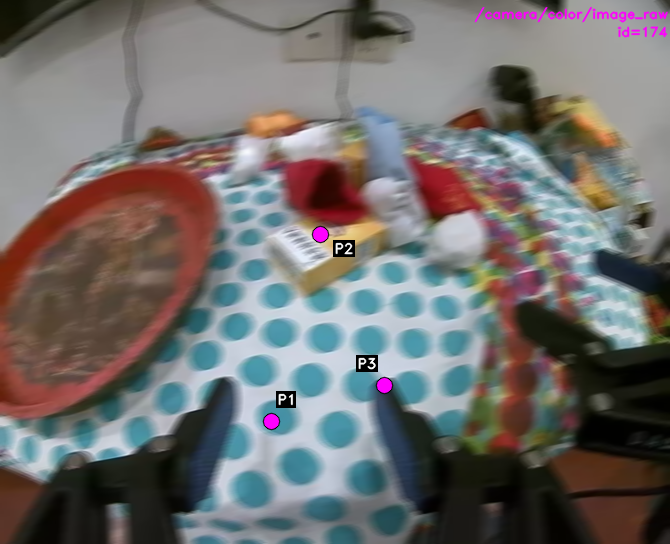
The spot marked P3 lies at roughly 106 mm from the camera.
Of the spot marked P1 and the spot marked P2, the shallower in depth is the spot marked P1.
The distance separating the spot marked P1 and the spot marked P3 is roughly 102 mm.
